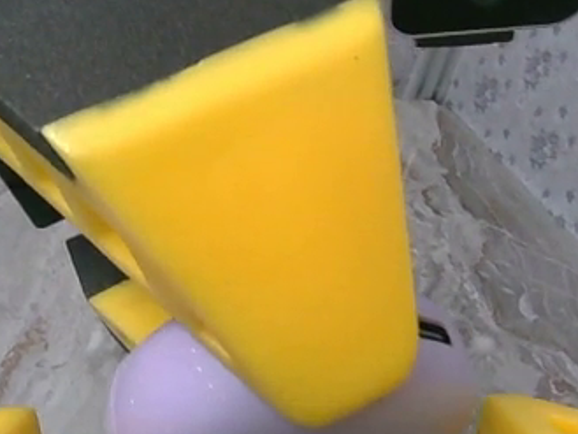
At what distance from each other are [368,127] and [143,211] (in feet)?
0.076

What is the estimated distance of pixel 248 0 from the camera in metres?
0.068

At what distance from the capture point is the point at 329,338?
0.236ft

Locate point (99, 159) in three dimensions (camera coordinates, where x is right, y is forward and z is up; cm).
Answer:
(-1.7, 6.2, 0.5)

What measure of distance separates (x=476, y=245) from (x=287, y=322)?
1.933 feet

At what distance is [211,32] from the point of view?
6.6 cm

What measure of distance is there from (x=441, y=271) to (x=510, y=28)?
0.458 m

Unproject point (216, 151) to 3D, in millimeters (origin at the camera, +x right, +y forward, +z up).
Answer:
(-7, 64, 6)

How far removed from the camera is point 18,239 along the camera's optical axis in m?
0.500

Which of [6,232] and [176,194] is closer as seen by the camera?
[176,194]

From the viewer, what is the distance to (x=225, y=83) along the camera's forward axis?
0.063m

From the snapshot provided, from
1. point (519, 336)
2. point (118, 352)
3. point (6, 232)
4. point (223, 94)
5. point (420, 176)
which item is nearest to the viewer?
point (223, 94)

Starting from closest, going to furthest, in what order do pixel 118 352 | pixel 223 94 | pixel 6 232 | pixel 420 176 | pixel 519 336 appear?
1. pixel 223 94
2. pixel 118 352
3. pixel 6 232
4. pixel 519 336
5. pixel 420 176

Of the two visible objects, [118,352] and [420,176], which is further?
[420,176]

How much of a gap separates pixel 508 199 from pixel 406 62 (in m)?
0.253

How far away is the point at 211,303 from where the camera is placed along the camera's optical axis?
0.068 meters

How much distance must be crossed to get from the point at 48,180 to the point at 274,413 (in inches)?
1.54

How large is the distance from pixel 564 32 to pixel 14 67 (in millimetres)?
734

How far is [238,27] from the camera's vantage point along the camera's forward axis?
67 millimetres

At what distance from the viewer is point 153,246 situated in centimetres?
6.6

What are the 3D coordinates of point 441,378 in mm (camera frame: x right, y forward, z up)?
(18, 83, -19)

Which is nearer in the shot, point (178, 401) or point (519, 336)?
point (178, 401)

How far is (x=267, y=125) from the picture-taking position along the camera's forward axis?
0.065 m
